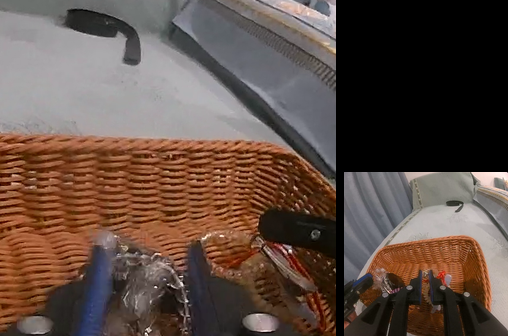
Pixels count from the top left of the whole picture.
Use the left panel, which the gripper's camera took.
Q1. Estimate the depth separation of point (8, 71) relative to point (118, 141).
(A) 214 millimetres
(B) 302 millimetres
(C) 152 millimetres
A1. (A)

Q2. How far from the camera would you say point (294, 192) is?
(A) 302 millimetres
(B) 152 millimetres
A2. (A)

Q3. From where this photo was taken, how far away is point (129, 41)?
(A) 1295 millimetres
(B) 803 millimetres
A3. (B)

